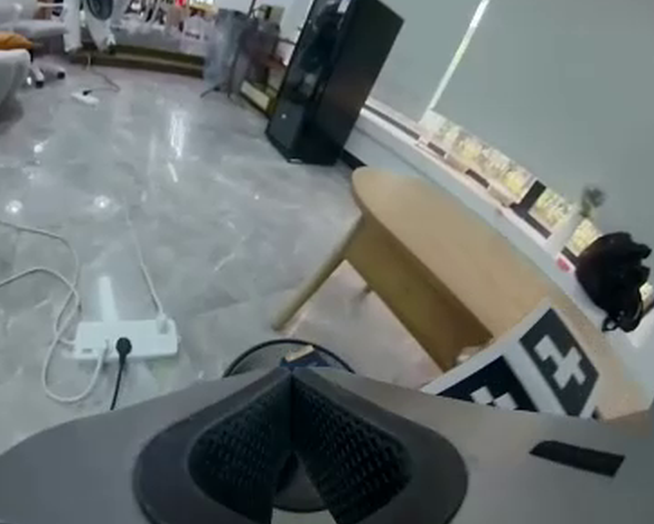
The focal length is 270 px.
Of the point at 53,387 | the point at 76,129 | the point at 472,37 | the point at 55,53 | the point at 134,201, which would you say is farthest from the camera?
the point at 55,53

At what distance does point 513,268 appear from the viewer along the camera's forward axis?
539 millimetres

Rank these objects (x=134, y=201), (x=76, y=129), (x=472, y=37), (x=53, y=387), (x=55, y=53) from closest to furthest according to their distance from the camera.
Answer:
(x=53, y=387)
(x=134, y=201)
(x=76, y=129)
(x=472, y=37)
(x=55, y=53)

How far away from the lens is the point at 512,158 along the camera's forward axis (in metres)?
1.37

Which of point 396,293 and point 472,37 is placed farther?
point 472,37

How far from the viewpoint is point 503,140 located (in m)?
1.38

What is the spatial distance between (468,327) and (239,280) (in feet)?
2.02

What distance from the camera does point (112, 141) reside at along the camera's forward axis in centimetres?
95.9

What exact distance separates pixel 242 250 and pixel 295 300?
1.056 ft

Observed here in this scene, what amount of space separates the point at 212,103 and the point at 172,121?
68.9cm

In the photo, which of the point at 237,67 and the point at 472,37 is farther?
the point at 237,67

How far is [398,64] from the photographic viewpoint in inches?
66.22

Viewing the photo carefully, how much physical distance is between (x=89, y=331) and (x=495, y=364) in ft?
2.18

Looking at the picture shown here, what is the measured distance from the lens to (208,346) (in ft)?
1.96

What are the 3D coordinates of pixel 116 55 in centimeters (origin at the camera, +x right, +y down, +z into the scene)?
(-202.2, -203.6, 173.3)

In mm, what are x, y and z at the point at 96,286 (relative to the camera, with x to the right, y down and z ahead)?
(-567, 75, 536)

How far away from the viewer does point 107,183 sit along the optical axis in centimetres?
77.7

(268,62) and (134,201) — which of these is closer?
(134,201)

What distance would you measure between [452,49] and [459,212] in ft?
4.96

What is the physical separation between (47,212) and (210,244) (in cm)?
55.0

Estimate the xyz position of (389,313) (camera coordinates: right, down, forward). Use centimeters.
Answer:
(22.5, 18.5, 98.4)

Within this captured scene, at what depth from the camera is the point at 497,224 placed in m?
1.34

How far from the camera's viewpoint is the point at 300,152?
1.56 m
